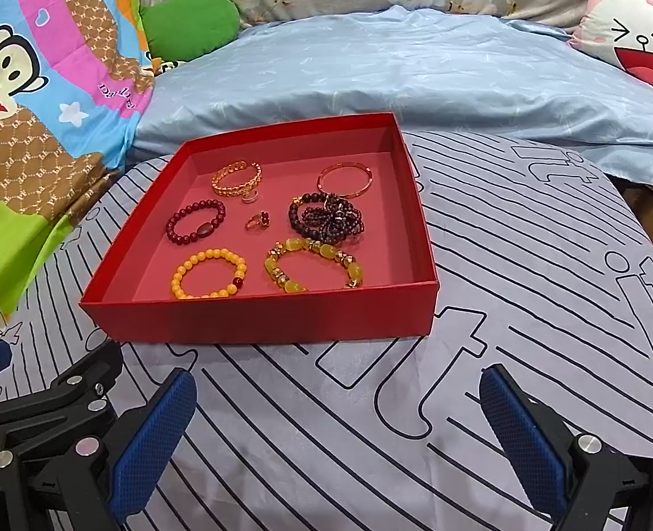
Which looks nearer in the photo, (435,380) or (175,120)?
(435,380)

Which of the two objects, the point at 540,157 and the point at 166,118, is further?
the point at 166,118

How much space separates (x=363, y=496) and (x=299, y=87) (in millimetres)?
518

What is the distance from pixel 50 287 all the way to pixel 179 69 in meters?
0.764

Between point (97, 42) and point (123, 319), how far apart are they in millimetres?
730

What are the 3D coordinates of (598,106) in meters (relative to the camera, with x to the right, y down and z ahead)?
(0.426, -0.257, 0.386)

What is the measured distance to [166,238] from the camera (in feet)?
1.060

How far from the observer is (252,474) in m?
0.167

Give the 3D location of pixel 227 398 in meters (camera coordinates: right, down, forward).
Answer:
(-0.062, 0.082, 0.201)

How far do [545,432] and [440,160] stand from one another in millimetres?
330

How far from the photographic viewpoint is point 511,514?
0.413 ft

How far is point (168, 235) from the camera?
0.317 m

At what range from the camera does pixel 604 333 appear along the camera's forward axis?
182 millimetres

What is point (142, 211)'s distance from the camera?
29.2 centimetres

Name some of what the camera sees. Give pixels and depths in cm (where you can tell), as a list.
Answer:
- shallow red tray [267, 316]: 19.8 cm
- gold chain cuff [237, 179]
- yellow bead bracelet [209, 273]
- thin gold bangle [346, 179]
- dark red bead bracelet [197, 221]
- amber bead bracelet [313, 265]

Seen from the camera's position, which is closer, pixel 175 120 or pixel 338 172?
pixel 338 172

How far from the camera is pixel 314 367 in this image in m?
0.208

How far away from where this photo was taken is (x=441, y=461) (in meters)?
0.156
